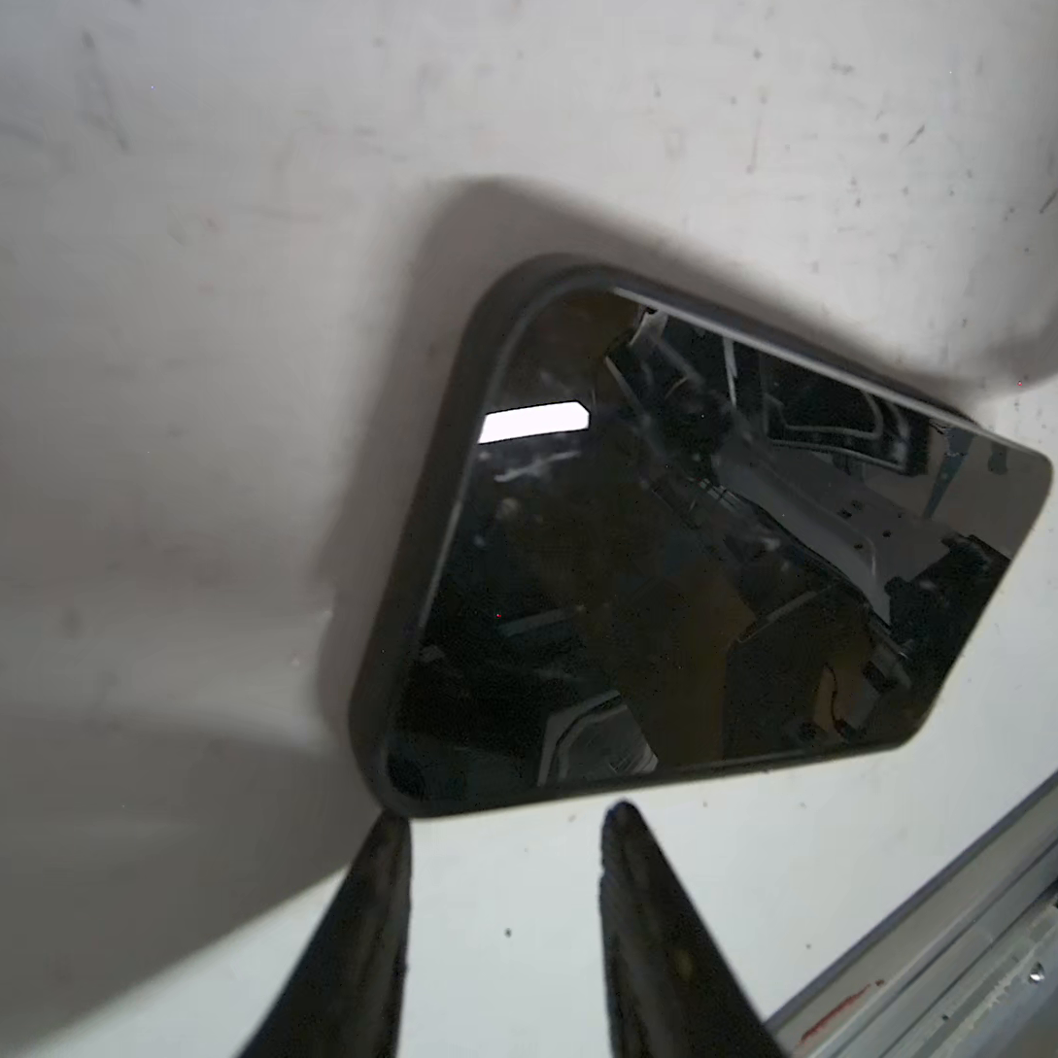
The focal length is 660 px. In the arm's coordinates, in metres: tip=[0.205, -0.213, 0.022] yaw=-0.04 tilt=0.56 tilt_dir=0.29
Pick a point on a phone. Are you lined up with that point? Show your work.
Phone: at (713, 537)
Going straight down, the gripper lands at: (477, 810)
Gap right in the image ≈ 0.042 m
Gap up in the image ≈ 0.034 m
Image right, in the arm's axes = (cos(yaw), sin(yaw)) = (cos(-0.04), sin(-0.04)) = (0.999, -0.040)
Image up, in the arm's axes = (-sin(yaw), cos(yaw)) = (0.040, 0.999)
Move = gap right × image right + gap up × image up = 0.042 × (0.999, -0.040) + 0.034 × (0.040, 0.999) = (0.043, 0.032) m
Target = tip + move = (0.205, -0.213) + (0.043, 0.032) = (0.248, -0.181) m
Length of the move = √(0.043² + 0.032²) = 0.054 m
Lined up (within 0.02 m)? 0.054 ≥ 0.02, so no
